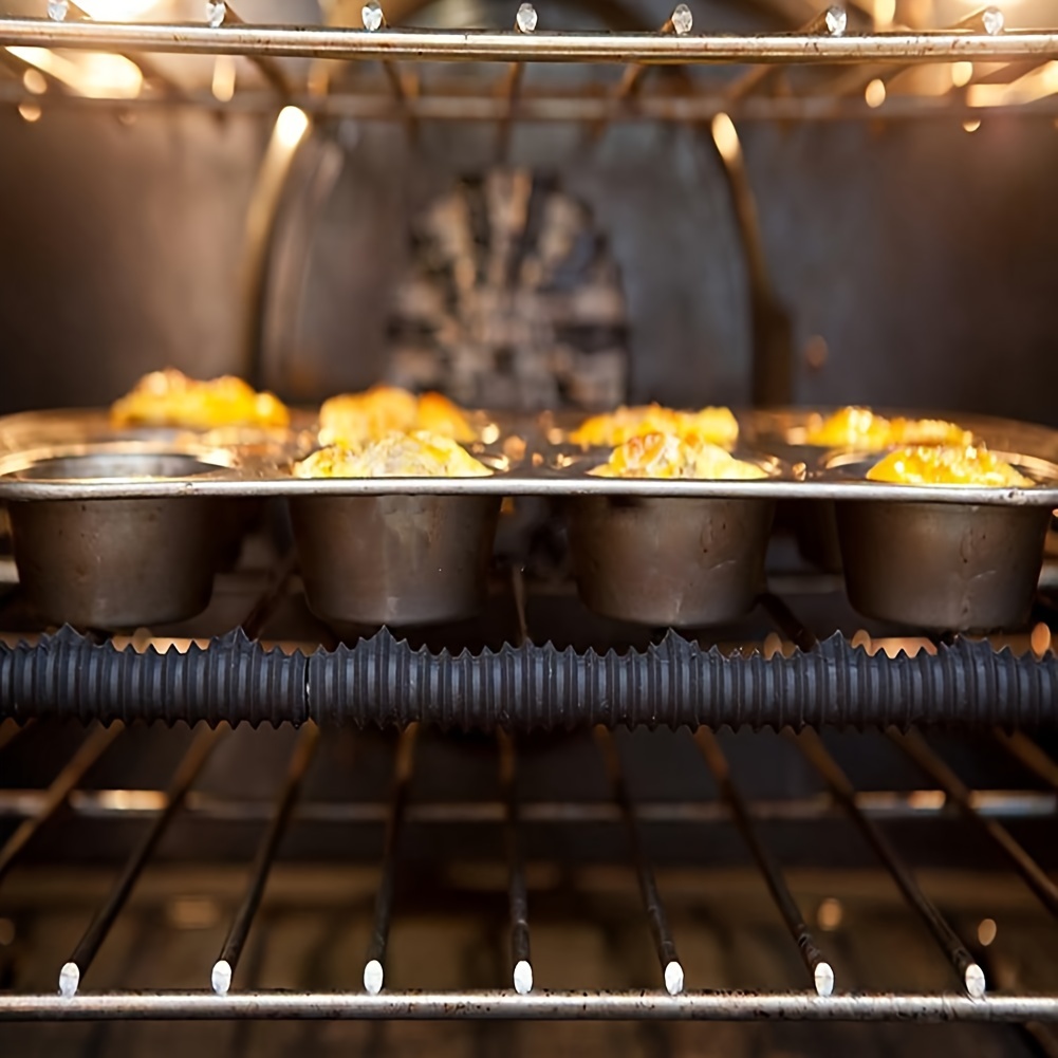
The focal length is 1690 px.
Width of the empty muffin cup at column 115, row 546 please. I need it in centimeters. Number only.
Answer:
6.6
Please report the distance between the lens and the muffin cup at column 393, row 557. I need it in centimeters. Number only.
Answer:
55.7
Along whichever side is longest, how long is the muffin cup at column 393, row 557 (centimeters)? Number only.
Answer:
6.4
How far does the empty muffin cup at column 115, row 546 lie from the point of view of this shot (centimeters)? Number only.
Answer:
55.3
